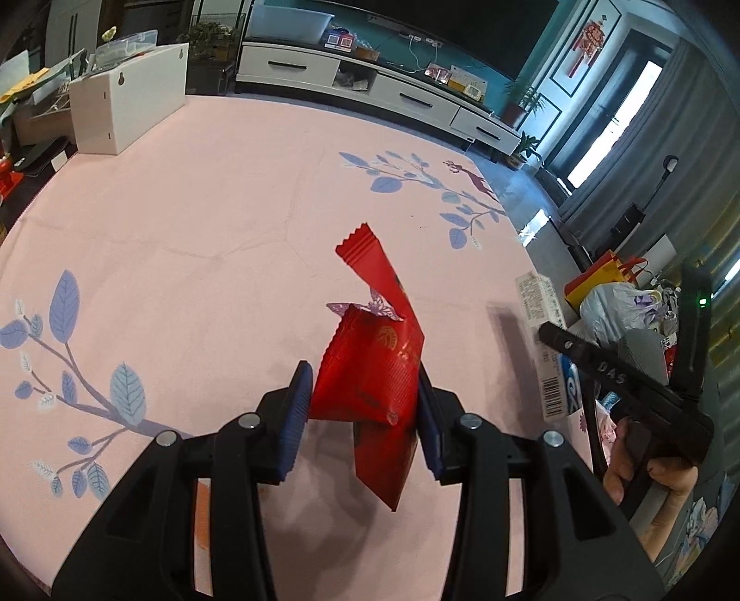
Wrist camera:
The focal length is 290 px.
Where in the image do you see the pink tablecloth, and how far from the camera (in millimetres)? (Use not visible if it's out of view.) x=185, y=231, 206 mm
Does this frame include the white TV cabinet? Yes.
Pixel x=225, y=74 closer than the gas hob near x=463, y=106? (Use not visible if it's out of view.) not visible
